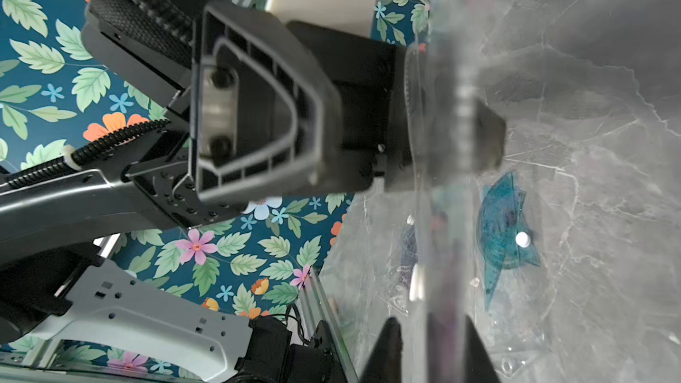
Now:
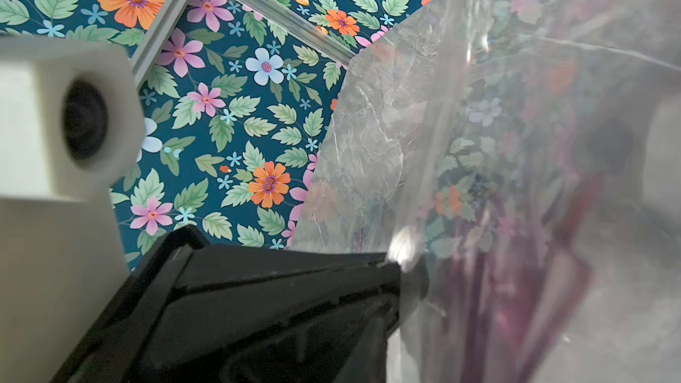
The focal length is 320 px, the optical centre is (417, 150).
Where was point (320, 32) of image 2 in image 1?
out of view
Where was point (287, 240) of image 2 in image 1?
hidden
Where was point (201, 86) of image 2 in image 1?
hidden
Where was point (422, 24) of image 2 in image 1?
out of view
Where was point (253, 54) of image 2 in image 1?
out of view
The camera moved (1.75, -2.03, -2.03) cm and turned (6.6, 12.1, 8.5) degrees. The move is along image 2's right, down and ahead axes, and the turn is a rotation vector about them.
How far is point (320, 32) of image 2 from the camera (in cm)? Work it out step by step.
In image 1: out of view, so can't triangulate
Depth by eye ≈ 86.8 cm
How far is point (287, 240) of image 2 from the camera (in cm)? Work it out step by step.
In image 1: hidden, so can't triangulate
Depth by eye ≈ 80.5 cm
